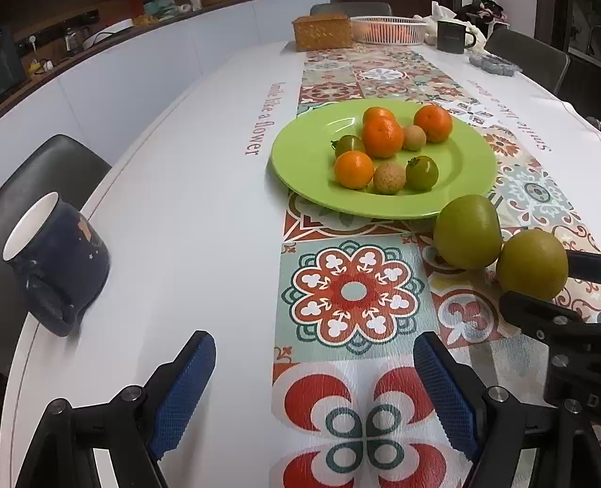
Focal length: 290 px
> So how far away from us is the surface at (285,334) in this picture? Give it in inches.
6.8 inches.
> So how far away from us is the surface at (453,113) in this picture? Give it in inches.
13.4 inches.
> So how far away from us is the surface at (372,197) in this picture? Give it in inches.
8.7 inches.
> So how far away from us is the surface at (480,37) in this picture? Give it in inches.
25.7 inches.
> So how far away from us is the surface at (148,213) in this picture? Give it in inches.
11.1 inches.
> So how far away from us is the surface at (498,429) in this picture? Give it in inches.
2.0 inches.
